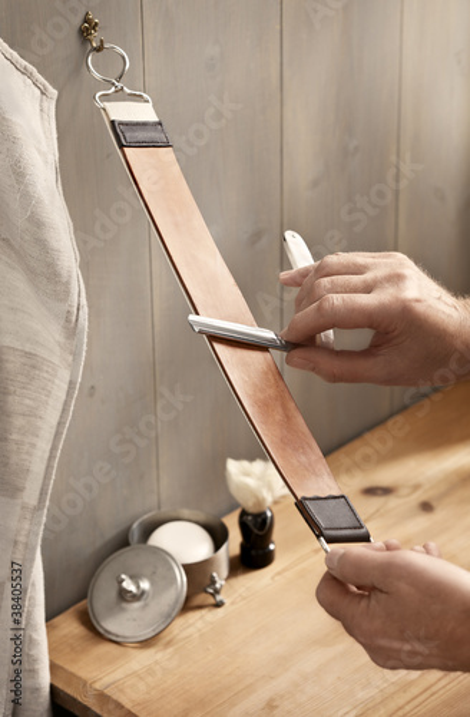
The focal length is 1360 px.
Estimate how far from the lens the round soap container at (199, 570) is.
Depth: 130.8 cm.
Where along the depth axis is the point at (5, 506), counting from the camera?
Its depth is about 107.5 cm.
Distance from camera to the point at (348, 278): does it exceed 200 cm? (Y/N)
N
